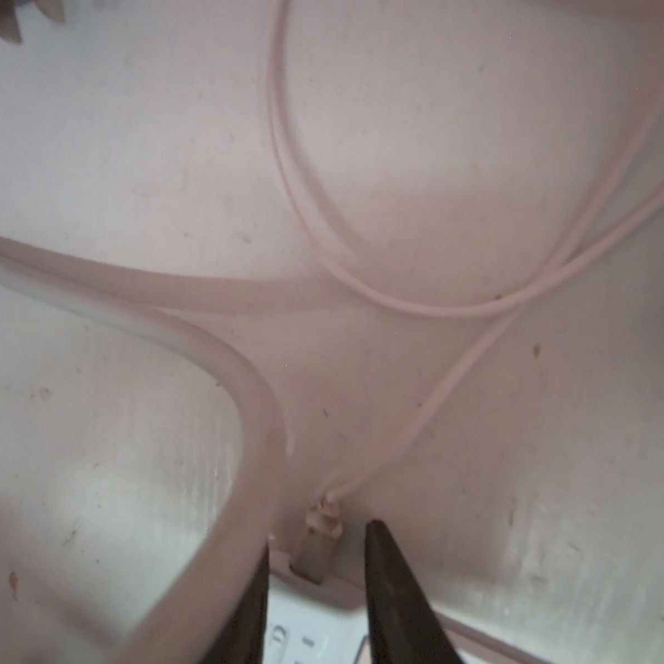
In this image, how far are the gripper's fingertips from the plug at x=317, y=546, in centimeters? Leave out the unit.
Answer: 0.3
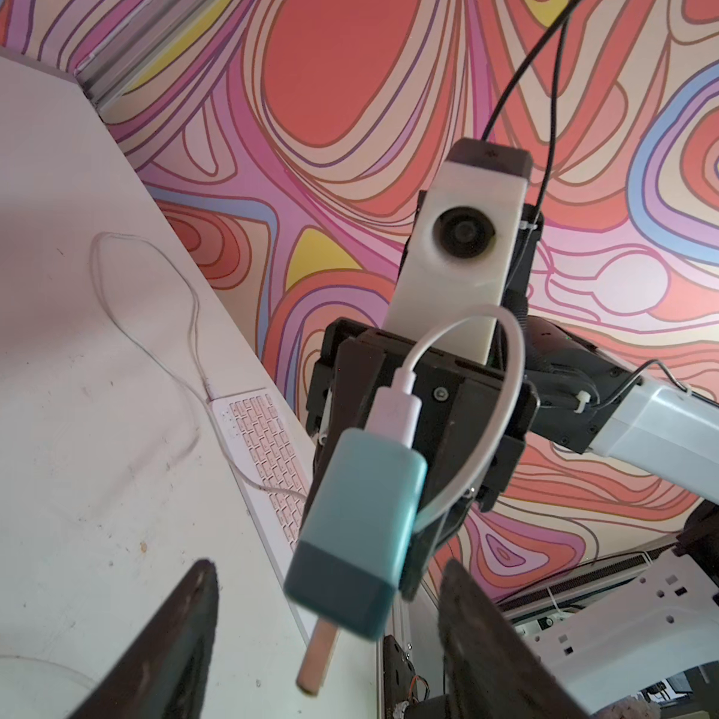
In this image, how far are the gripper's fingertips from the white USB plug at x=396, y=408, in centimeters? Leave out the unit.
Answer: 5.7
